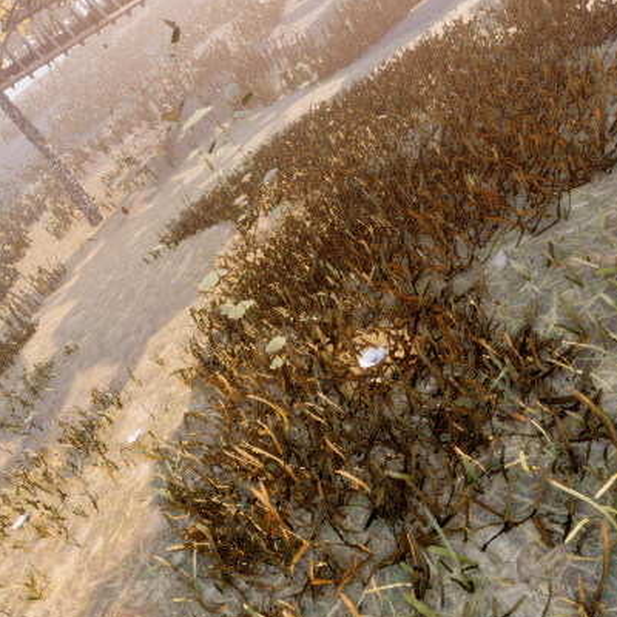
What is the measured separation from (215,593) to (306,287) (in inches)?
134

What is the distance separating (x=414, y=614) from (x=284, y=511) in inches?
40.5

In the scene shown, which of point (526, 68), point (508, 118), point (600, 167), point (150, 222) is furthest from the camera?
point (150, 222)

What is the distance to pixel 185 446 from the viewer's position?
477 cm

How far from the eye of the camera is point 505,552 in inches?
93.9

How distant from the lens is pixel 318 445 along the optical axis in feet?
11.3

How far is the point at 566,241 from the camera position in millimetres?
3962

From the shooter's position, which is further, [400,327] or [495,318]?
[400,327]

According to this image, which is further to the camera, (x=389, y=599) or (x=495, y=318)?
(x=495, y=318)

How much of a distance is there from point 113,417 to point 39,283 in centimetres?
1491

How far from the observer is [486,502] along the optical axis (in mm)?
2646

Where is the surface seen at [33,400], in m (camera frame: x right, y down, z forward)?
(-6.30, 2.12, 10.65)

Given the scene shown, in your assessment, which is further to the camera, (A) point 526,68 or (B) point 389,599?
(A) point 526,68

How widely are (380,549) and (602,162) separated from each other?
3.53 metres

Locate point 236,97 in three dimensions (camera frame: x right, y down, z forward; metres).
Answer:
(-3.25, -9.11, 22.48)

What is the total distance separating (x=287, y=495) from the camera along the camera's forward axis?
3290mm

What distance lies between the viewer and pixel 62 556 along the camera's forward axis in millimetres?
4543

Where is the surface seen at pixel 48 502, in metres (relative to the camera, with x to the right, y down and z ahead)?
(-3.41, 2.55, 6.00)

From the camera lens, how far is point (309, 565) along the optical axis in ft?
9.48

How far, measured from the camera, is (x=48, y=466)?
24.1 feet

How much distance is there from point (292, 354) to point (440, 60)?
8.44 metres

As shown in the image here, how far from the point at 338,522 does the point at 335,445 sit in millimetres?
543

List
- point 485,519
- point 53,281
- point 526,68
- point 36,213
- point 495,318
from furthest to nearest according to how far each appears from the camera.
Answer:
point 36,213
point 53,281
point 526,68
point 495,318
point 485,519
